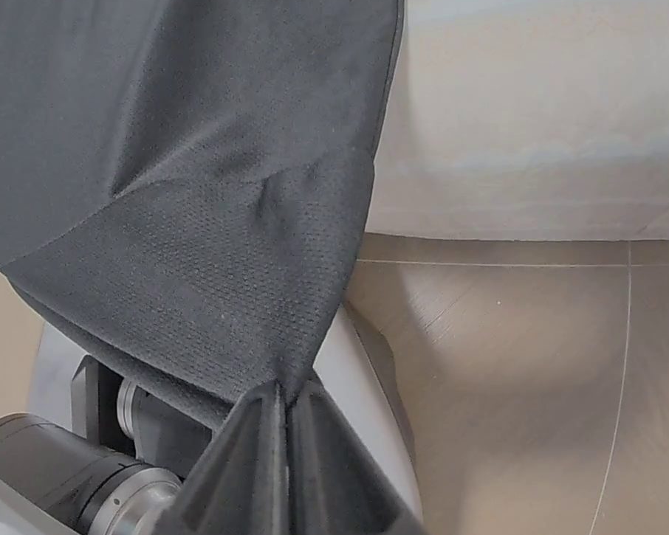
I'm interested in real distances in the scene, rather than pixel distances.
The vector from pixel 517,67 to pixel 500,7 has a length of 1 in.
The camera sees pixel 517,67 at a depth of 5 in.
The distance between the lens and pixel 398,1 is 6 in.
Out of pixel 91,375 and pixel 470,498, closest to the camera is pixel 91,375.
The range from the camera to pixel 506,201 is 8 in.
In the real scene, pixel 91,375 and pixel 506,201 are separated by 19 in, point to point.
The estimated depth of pixel 474,348 from the camera is 21 in.
